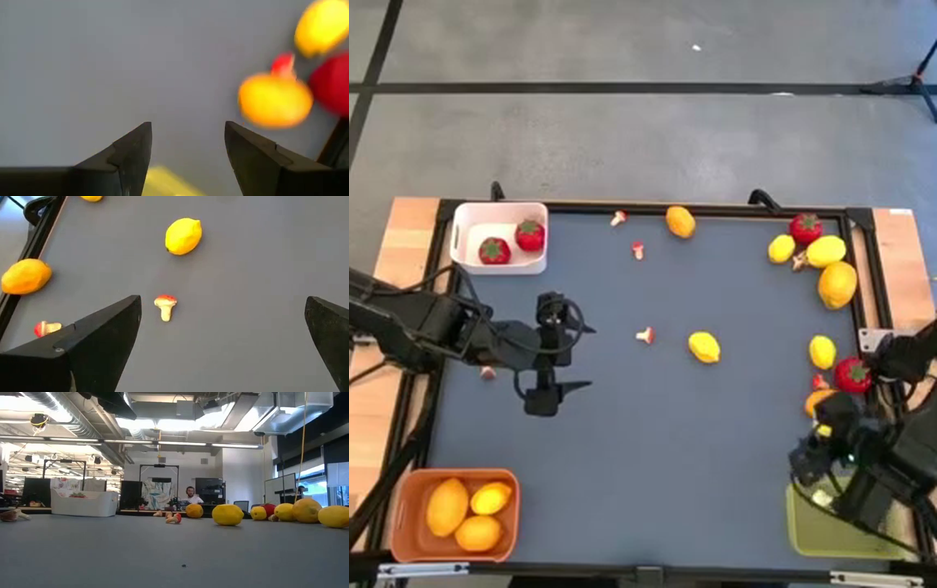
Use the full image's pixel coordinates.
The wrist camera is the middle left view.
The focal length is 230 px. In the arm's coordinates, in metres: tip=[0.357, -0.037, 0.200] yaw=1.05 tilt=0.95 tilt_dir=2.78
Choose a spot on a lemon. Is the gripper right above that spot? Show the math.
Lemon: at (183, 235)
Going straight down, the gripper lands at: (251, 375)
Error right in the image ≈ -0.081 m
Error up in the image ≈ 0.198 m
Image right, in the arm's axes = (cos(yaw), sin(yaw)) = (cos(1.05), sin(1.05)) = (0.498, 0.867)
Image up, in the arm's axes = (-sin(yaw), cos(yaw)) = (-0.867, 0.498)
Move = error right × image right + error up × image up = -0.081 × (0.498, 0.867) + 0.198 × (-0.867, 0.498) = (-0.212, 0.028) m
Goal = tip + move = (0.357, -0.037) + (-0.212, 0.028) = (0.145, -0.009) m
Length of the move = √((-0.212)² + 0.028²) = 0.214 m
Lined up (within 0.02 m)? 0.214 ≥ 0.02, so no
